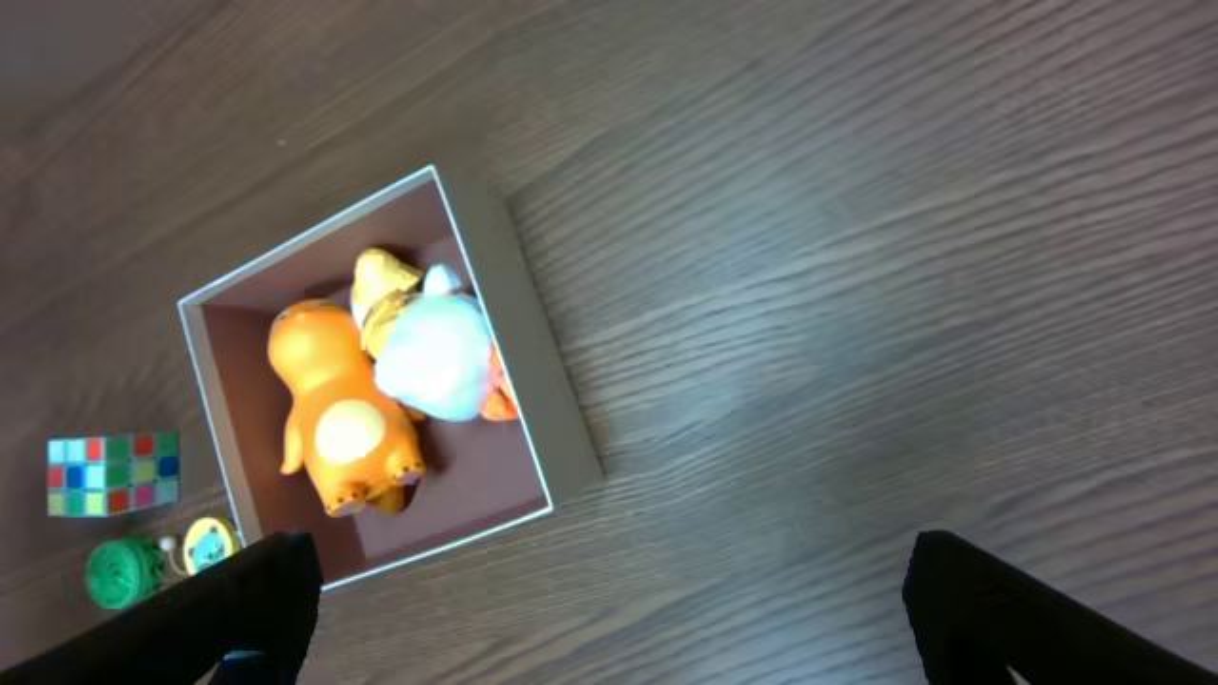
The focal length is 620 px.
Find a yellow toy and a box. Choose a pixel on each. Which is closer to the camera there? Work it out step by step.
Yellow toy: at (349, 434), depth ≈ 36.9 cm
Box: at (514, 467), depth ≈ 40.6 cm
Compare the depths: 36.9 < 40.6
Answer: yellow toy
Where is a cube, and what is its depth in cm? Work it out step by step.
Position in the image: (111, 472)
Opposite edges: (110, 436), (116, 514)
Apparent span = √((116 - 110)² + (514 - 436)²) = 78 px
True span ≈ 5.6 cm
Distance from the camera = focal length × true span / apparent span = 620 × 5.6 / 78 = 44.5 cm
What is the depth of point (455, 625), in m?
0.42
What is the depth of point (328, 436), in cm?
36.8
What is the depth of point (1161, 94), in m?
0.32
